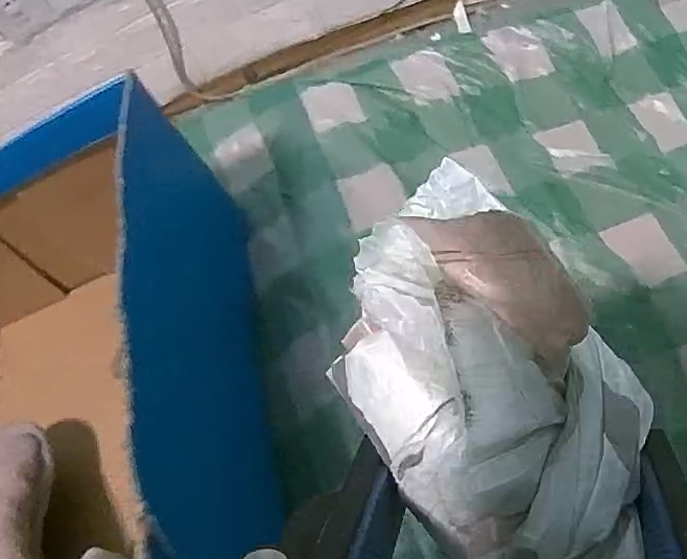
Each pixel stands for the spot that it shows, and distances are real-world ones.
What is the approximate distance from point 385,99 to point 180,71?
2.240ft

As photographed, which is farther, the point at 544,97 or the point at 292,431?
the point at 544,97

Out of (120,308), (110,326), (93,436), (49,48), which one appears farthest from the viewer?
(49,48)

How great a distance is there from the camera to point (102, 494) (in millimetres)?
296

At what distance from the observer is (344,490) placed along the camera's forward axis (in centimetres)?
9.7

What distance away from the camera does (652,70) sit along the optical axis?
0.311 metres

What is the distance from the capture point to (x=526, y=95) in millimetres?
321

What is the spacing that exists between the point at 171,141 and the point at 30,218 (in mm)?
100

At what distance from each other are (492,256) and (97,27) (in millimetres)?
890

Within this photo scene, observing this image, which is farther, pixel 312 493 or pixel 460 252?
pixel 312 493

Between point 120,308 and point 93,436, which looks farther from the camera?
point 93,436

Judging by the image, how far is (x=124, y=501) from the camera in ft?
0.953

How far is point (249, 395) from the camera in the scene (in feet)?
0.879

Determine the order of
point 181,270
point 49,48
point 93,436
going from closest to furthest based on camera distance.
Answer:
point 181,270 < point 93,436 < point 49,48

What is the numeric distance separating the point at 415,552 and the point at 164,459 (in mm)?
106

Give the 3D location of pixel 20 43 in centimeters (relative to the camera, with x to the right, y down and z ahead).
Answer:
(-48.9, -32.7, 80.4)

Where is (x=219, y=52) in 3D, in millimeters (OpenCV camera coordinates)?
(-197, -330, 907)

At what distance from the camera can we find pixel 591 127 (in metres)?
0.307

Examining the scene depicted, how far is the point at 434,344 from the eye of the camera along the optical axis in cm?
9.4

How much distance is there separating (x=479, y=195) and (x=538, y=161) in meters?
0.211

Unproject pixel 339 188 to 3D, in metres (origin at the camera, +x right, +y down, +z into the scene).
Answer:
(-0.002, -0.044, 0.311)

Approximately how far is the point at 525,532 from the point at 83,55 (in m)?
0.943

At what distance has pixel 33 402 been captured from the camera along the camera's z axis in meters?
0.340
